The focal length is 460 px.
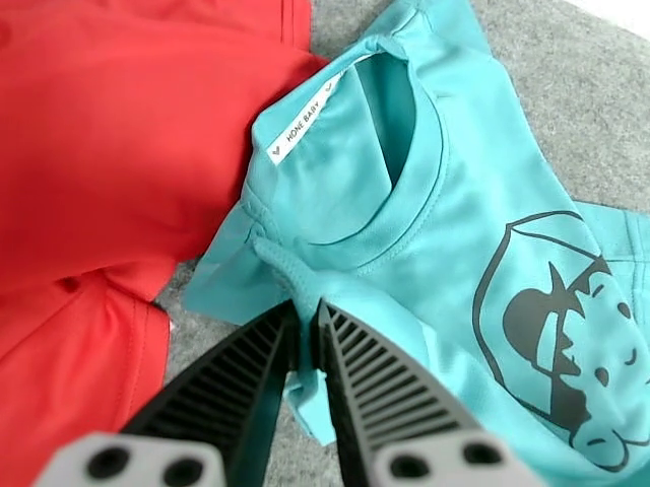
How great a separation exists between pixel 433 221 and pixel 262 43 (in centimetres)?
13.4

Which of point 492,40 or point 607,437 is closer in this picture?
point 607,437

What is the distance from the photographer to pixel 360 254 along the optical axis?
0.662 ft

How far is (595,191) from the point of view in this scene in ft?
0.946

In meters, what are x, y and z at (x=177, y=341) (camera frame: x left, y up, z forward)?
(0.065, -0.048, 0.214)

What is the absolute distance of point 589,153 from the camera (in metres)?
0.293

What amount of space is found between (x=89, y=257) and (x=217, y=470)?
15.3 centimetres

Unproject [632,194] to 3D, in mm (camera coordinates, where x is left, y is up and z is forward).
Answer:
(-200, 28, 293)

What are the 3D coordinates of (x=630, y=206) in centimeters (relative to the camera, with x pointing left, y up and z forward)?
(-19.7, 2.0, 29.1)

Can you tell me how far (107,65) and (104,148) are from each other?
42mm

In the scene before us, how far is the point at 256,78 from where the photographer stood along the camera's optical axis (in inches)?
9.63

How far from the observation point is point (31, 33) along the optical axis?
8.34 inches

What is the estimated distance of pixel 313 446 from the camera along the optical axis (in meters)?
0.218

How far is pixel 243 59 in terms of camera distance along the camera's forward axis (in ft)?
0.803

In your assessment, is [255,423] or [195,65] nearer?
[255,423]

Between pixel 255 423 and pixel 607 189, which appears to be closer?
pixel 255 423

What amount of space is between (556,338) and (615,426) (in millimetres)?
48

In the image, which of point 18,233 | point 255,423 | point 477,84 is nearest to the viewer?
point 255,423

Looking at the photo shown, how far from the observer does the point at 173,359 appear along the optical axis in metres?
0.212

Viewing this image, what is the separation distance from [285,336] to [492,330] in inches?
4.91

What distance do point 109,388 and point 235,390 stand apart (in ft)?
0.407

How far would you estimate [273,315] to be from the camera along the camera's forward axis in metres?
0.127

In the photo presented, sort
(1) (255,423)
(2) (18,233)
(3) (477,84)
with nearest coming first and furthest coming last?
(1) (255,423), (2) (18,233), (3) (477,84)
